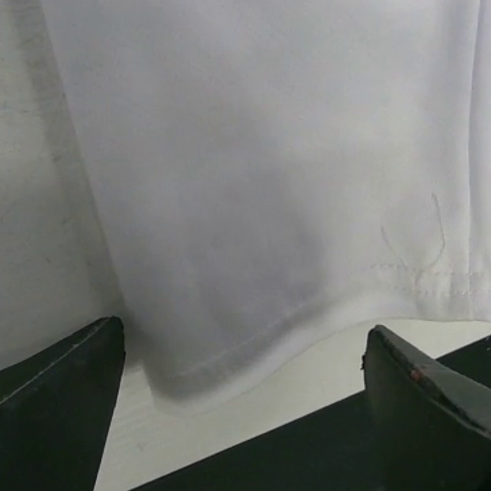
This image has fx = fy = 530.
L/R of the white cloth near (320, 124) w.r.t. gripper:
Right.
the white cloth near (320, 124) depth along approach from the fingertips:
4.8 cm.
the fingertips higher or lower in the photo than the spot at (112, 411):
Higher.
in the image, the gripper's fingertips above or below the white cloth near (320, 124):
Below.
